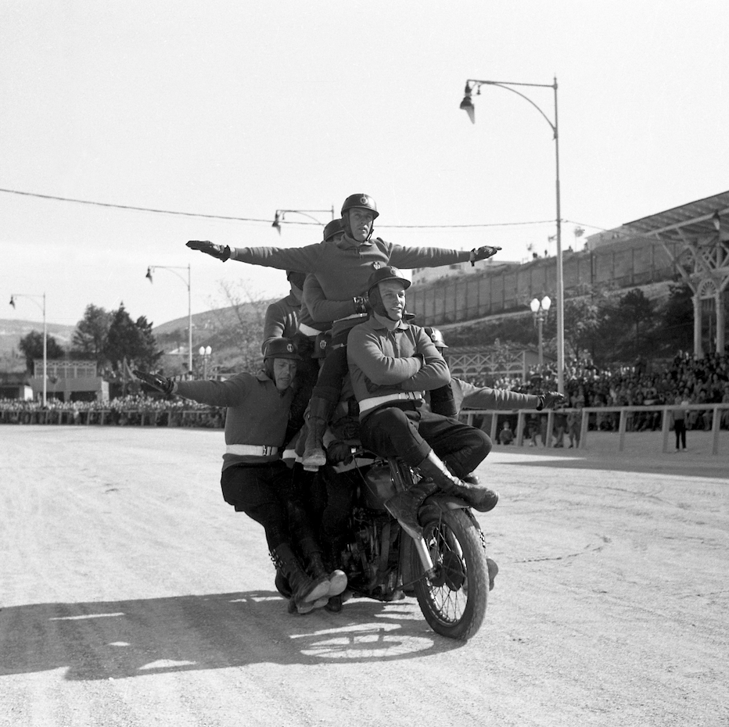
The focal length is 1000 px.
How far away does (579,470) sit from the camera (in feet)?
53.8

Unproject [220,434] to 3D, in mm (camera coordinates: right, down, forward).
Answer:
(-5546, 2735, 38469)

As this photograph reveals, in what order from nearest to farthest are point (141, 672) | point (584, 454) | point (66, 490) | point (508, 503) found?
1. point (141, 672)
2. point (508, 503)
3. point (66, 490)
4. point (584, 454)

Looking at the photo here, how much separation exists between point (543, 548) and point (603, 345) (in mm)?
53912

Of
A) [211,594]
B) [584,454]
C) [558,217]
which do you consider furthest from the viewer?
[558,217]

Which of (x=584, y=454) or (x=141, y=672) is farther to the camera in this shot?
(x=584, y=454)

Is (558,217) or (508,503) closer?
(508,503)

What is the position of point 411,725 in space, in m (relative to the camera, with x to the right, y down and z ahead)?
(0.18, 1.39, 3.82)

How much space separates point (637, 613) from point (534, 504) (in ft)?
19.9

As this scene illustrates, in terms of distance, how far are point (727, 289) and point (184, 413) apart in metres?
29.7

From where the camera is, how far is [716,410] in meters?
19.4

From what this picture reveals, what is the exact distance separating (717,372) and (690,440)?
3.63m

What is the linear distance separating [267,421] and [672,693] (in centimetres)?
306

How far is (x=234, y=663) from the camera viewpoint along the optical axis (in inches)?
191

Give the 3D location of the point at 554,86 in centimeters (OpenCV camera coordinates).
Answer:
(543, -794, 2852)

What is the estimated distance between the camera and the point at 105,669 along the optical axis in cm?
479

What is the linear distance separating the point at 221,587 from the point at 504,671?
114 inches

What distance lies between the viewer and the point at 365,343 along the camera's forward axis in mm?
5566

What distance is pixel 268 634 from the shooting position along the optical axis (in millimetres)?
5484

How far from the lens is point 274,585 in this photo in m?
7.02

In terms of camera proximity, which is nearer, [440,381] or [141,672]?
[141,672]

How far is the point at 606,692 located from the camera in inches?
164

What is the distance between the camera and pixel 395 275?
18.7ft
